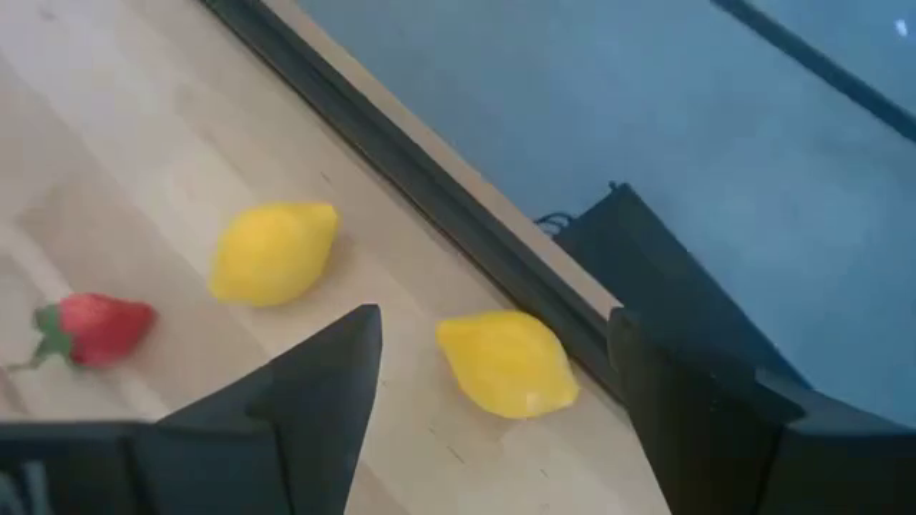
Query: Suppose the gripper grabbed at its current spot and missed the red strawberry located at x=89, y=325; from the camera's view, was the miss to the right or left of the red strawberry located at x=89, y=325?
Result: right
Query: Would you be wrong to say the red strawberry located at x=89, y=325 is in neither the centre nor the right of the picture?
Result: no
